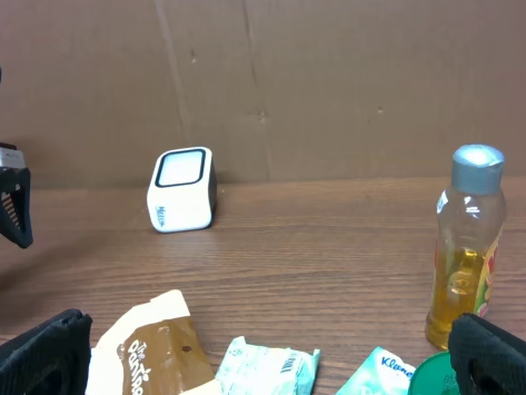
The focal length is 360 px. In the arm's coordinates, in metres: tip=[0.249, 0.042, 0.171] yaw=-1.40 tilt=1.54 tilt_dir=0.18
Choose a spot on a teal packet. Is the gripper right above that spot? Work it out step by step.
Teal packet: pixel (378, 382)
Where the gripper would land: below the image
Error right in the image ≈ 0.051 m
Error up in the image ≈ 0.095 m
Image right, in the arm's axes = (cos(yaw), sin(yaw)) = (cos(-1.40), sin(-1.40)) = (0.170, -0.985)
Image up, in the arm's axes = (-sin(yaw), cos(yaw)) = (0.985, 0.170)
Move = error right × image right + error up × image up = 0.051 × (0.170, -0.985) + 0.095 × (0.985, 0.170) = (0.102, -0.034) m
Goal = tip + move = (0.249, 0.042) + (0.102, -0.034) = (0.351, 0.008) m
Distance to move = √(0.102² + (-0.034)²) = 0.108 m
Lined up (within 0.02 m)? 0.108 ≥ 0.02, so no
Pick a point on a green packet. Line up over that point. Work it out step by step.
Green packet: pixel (263, 373)
Where the gripper would land: below the image
Error right in the image ≈ -0.031 m
Error up in the image ≈ 0.114 m
Image right, in the arm's axes = (cos(yaw), sin(yaw)) = (cos(-1.40), sin(-1.40)) = (0.170, -0.985)
Image up, in the arm's axes = (-sin(yaw), cos(yaw)) = (0.985, 0.170)
Move = error right × image right + error up × image up = -0.031 × (0.170, -0.985) + 0.114 × (0.985, 0.170) = (0.107, 0.050) m
Goal = tip + move = (0.249, 0.042) + (0.107, 0.050) = (0.356, 0.092) m
Distance to move = √(0.107² + 0.050²) = 0.118 m
Lined up to begin with (within 0.02 m)? 0.118 ≥ 0.02, so no
